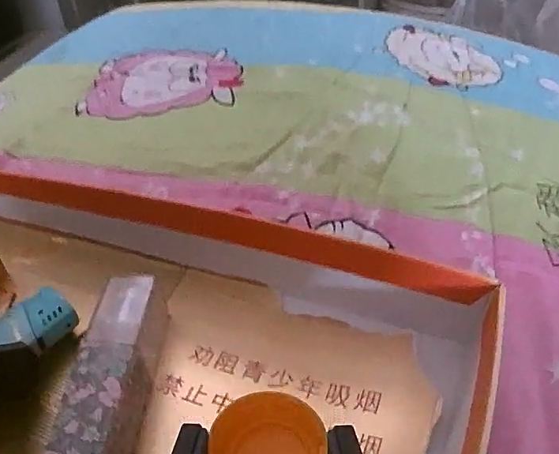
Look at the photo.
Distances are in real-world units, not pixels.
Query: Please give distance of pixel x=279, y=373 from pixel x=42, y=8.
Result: 286.8 cm
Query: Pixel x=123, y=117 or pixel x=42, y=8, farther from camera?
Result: pixel x=42, y=8
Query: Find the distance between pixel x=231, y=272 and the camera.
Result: 17.8 cm
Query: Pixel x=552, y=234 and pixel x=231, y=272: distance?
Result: 14.5 cm
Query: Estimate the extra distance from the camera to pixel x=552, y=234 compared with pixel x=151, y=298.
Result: 4.3 cm
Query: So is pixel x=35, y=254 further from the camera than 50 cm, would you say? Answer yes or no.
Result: no
